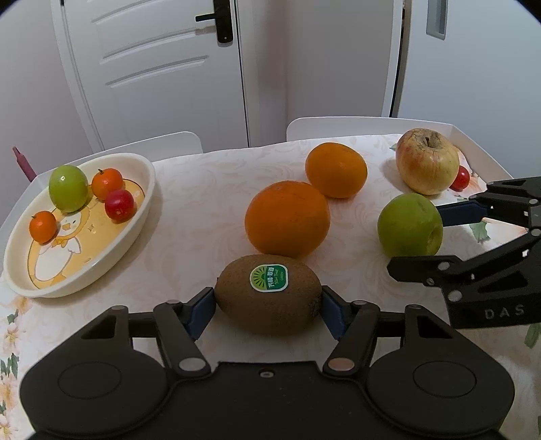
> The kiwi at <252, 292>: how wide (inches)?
2.3in wide.
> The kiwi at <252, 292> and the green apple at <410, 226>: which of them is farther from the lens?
The green apple is the more distant one.
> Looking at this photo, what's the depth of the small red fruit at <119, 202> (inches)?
Estimated at 8.2in.
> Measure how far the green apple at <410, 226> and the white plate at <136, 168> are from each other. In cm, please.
I'd say 27.2cm.
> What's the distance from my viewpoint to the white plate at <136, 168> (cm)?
It's 25.0cm away.
